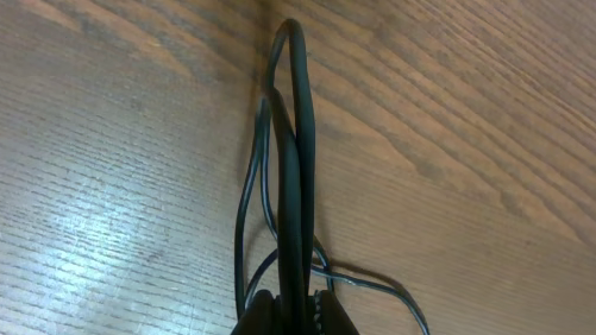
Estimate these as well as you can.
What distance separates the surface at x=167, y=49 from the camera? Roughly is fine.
0.21 m

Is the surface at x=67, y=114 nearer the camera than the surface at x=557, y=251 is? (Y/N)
Y

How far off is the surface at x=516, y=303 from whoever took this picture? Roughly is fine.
0.33 m

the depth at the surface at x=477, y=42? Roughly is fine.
0.27 m

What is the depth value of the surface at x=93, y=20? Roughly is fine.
0.20 m

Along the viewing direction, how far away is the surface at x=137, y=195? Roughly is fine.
0.23 m

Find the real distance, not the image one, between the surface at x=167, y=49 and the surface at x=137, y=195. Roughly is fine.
0.09 m

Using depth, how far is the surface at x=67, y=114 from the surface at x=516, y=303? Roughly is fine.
0.36 m

